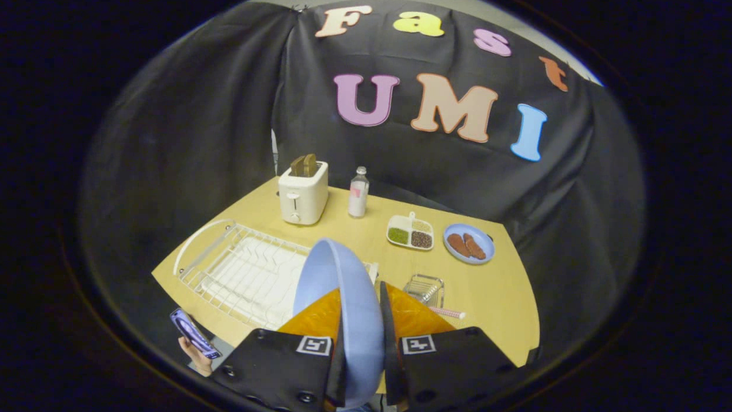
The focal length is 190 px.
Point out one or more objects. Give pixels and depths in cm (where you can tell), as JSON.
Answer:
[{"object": "white toaster", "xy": [303, 195], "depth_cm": 56.5}, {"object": "blue plate", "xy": [341, 298]}, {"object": "phone", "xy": [193, 332]}, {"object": "white wire dish rack", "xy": [241, 269]}, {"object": "table", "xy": [494, 286], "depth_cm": 44.0}, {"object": "small clear basket", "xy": [424, 288]}]

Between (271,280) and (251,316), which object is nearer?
(251,316)

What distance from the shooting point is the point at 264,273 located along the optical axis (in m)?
0.402

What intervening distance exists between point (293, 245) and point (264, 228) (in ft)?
0.699

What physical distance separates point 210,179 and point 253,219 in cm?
32.8

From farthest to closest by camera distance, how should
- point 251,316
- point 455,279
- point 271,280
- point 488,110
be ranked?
1. point 488,110
2. point 455,279
3. point 271,280
4. point 251,316

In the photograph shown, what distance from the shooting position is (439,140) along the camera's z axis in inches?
30.53

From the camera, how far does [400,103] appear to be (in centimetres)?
73.0

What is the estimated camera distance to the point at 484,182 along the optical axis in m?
0.786

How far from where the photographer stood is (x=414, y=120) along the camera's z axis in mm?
760

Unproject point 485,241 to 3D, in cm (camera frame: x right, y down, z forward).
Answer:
(44.3, 14.5, 60.1)

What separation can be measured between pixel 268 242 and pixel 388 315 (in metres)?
0.505

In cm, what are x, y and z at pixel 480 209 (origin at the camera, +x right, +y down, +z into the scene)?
(57.6, 1.4, 84.7)

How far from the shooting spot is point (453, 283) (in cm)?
45.6

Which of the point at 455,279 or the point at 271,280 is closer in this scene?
the point at 271,280

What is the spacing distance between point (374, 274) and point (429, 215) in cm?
46.9

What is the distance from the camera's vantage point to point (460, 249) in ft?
1.826

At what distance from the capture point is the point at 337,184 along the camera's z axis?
1.069 metres
